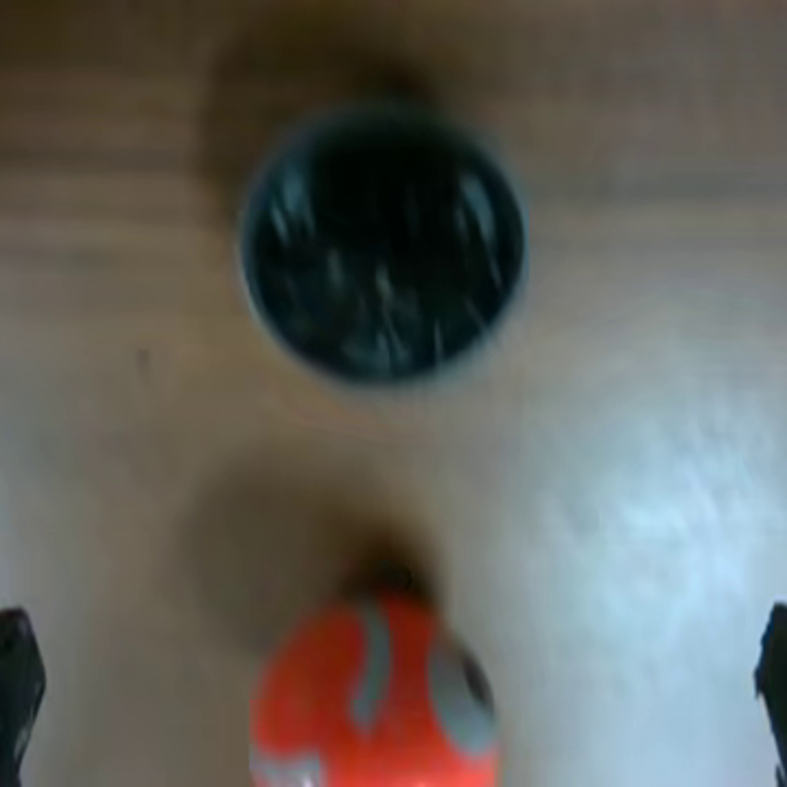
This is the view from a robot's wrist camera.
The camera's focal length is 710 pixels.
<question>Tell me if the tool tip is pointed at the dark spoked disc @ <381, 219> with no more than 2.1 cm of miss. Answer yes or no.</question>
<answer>no</answer>
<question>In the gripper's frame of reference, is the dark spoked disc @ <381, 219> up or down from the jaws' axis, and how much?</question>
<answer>4.7 cm up</answer>
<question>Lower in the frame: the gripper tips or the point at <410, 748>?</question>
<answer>the point at <410, 748></answer>
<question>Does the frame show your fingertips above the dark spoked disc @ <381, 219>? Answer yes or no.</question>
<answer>no</answer>
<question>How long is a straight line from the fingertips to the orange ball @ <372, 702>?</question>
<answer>5.7 cm</answer>
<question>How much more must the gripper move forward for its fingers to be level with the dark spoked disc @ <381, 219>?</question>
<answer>5.4 cm</answer>
